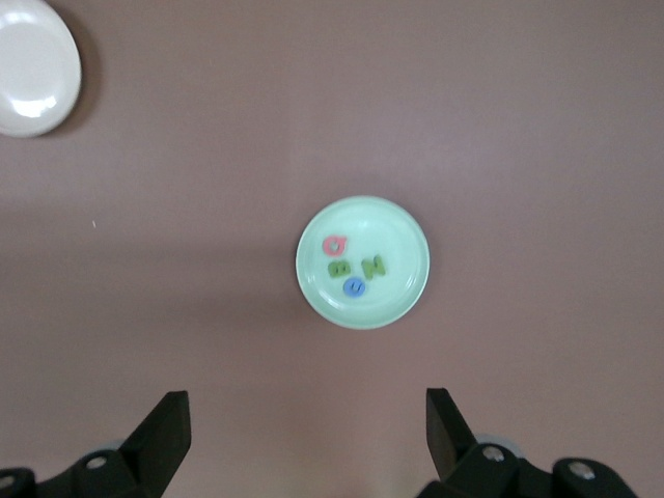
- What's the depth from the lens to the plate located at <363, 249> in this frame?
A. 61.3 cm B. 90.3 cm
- A. 61.3 cm
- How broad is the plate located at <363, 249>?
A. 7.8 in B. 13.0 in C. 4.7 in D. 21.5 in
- A. 7.8 in
